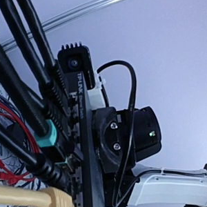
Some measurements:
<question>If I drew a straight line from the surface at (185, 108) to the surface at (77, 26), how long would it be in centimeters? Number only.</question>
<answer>49</answer>
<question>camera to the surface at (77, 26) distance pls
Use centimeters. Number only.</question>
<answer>85</answer>
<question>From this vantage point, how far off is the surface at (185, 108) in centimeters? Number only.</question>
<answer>76</answer>
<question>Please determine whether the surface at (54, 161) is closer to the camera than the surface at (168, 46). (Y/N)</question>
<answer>Y</answer>
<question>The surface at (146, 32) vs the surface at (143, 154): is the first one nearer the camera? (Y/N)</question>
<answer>N</answer>
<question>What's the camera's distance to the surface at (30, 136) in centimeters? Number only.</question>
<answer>58</answer>
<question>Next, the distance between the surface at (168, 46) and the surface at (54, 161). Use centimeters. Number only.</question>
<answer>79</answer>
